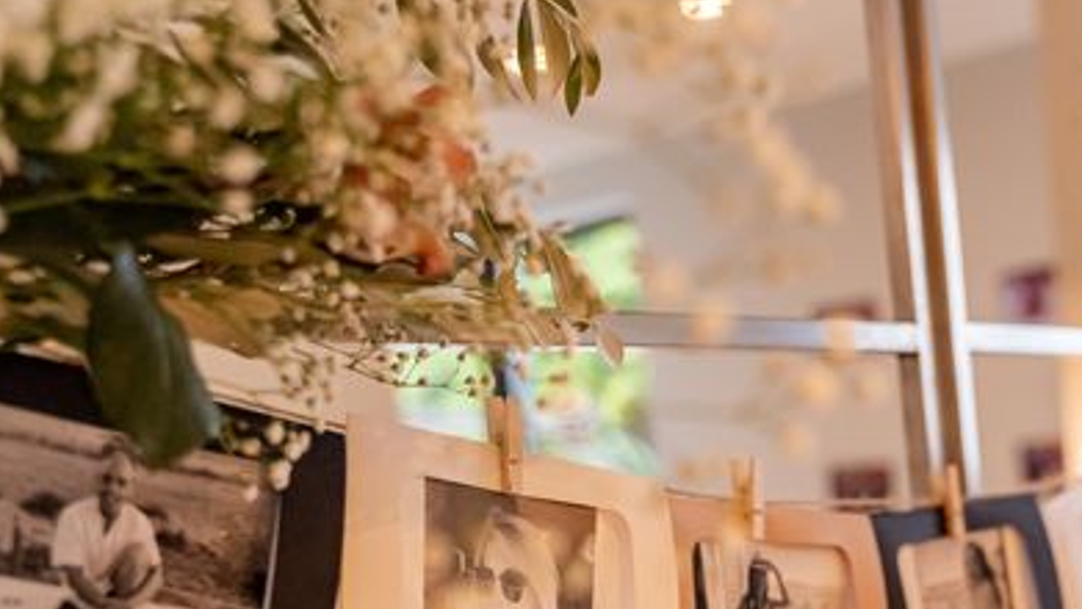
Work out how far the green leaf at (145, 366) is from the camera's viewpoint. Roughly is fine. 80 centimetres or so.
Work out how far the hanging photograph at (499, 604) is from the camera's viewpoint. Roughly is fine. 104 centimetres or so.
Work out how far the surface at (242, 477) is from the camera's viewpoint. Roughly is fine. 94 centimetres or so.
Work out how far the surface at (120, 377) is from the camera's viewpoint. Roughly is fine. 80 centimetres or so.
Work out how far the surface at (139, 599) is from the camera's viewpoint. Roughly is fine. 90 centimetres or so.
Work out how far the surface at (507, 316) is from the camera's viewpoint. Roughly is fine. 94 centimetres or so.
